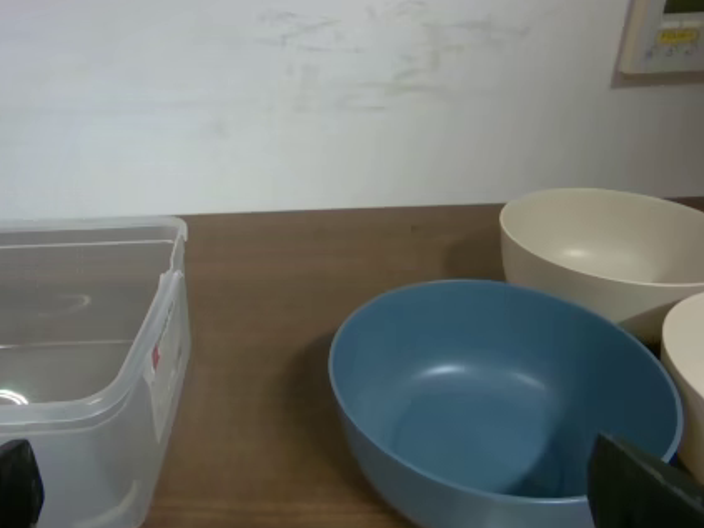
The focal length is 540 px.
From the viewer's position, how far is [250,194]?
624mm

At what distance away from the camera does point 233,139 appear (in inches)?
23.26

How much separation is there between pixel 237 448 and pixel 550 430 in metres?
0.185

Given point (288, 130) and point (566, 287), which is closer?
point (566, 287)

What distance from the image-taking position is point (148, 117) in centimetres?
56.9

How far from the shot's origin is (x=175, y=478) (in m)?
0.291

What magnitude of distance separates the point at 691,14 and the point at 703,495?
0.656 metres

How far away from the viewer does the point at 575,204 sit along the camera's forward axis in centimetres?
50.5

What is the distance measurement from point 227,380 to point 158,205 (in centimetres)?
32.8

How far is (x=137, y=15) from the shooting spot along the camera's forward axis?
0.520m

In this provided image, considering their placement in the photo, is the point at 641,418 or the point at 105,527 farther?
the point at 641,418

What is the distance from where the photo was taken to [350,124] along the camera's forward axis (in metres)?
0.598

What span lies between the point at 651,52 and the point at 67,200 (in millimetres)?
663

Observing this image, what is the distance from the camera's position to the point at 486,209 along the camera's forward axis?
25.04 inches

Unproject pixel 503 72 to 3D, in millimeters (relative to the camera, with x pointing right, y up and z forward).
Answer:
(159, 203, 591)

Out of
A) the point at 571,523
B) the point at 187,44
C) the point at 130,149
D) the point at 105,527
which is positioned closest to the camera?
the point at 571,523

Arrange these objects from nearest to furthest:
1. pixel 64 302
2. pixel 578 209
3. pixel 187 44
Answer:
pixel 64 302, pixel 578 209, pixel 187 44

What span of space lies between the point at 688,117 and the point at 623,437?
49.7 centimetres

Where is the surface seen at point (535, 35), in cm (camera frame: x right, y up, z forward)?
(18.7, 23.5, 57.7)

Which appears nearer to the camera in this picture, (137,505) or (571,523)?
(571,523)

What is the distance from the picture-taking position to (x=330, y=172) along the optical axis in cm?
62.3

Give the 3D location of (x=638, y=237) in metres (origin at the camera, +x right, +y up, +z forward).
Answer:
(0.246, 0.023, 0.492)

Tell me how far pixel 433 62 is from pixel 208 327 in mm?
363
